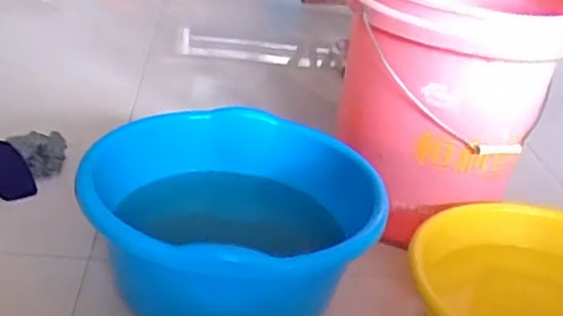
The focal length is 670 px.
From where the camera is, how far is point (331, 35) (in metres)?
2.430

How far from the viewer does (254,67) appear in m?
1.899

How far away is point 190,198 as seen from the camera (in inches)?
36.97

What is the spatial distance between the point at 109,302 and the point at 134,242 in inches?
7.51

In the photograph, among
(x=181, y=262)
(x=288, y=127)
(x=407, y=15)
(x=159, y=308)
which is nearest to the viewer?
(x=181, y=262)

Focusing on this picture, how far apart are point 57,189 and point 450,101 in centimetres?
58.4

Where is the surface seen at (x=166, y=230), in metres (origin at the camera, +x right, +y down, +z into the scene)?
(-0.160, 0.101, 0.925)

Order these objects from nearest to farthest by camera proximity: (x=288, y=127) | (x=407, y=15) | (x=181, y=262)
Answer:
(x=181, y=262)
(x=407, y=15)
(x=288, y=127)

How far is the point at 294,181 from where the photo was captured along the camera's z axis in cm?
94.0

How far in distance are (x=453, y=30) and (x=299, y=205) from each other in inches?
12.57

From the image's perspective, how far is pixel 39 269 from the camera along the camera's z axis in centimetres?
84.9

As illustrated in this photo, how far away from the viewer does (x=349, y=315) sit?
858mm

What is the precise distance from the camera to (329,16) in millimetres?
2316

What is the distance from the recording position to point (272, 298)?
0.675 metres

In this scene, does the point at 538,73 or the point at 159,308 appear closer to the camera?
the point at 159,308

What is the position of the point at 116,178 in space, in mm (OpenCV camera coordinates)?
(-216, 27, 875)

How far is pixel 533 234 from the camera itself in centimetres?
90.3

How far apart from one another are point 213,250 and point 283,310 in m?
0.124

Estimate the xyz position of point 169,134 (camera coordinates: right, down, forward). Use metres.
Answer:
(-0.153, -0.031, 0.913)

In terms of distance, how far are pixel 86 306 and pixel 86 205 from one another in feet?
0.523

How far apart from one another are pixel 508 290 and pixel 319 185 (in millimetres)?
293

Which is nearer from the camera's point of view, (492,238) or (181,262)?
(181,262)

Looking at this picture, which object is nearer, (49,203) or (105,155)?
(105,155)
